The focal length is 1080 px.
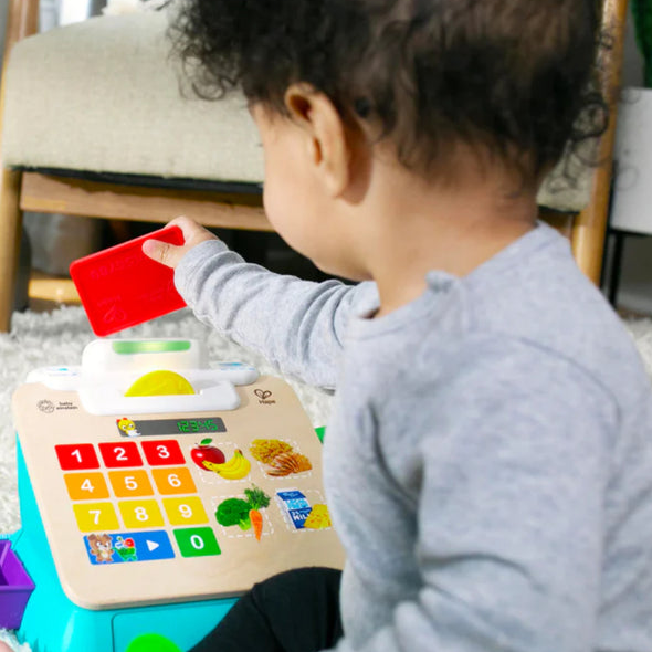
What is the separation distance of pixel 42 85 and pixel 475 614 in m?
1.04

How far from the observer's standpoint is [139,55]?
1.28 metres

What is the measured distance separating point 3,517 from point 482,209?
57 centimetres

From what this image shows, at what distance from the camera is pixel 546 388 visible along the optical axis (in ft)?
1.46

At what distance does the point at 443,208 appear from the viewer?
510 mm

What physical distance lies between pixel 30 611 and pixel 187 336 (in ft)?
2.62

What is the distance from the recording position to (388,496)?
0.50m

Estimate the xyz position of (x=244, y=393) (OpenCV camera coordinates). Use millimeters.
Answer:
(-64, 53, 845)

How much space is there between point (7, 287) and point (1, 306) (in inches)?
1.0

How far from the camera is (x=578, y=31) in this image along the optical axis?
1.64ft

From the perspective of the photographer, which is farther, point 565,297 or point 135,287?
point 135,287

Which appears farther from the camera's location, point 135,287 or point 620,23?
point 620,23

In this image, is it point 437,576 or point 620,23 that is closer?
point 437,576

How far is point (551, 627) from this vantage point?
1.37ft

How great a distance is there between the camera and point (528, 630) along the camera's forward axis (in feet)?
1.36

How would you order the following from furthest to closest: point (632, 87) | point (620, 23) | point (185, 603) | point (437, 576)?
1. point (632, 87)
2. point (620, 23)
3. point (185, 603)
4. point (437, 576)

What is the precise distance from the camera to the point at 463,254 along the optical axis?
51cm

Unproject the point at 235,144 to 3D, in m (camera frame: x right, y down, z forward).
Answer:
(-0.11, -0.22, 1.28)

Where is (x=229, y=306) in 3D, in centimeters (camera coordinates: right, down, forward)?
(-7, -1, 76)

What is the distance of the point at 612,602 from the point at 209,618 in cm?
28

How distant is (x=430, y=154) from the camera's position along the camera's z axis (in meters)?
0.49

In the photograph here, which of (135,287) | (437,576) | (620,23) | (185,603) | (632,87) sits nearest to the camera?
(437,576)

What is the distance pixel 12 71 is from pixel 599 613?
1.07 meters
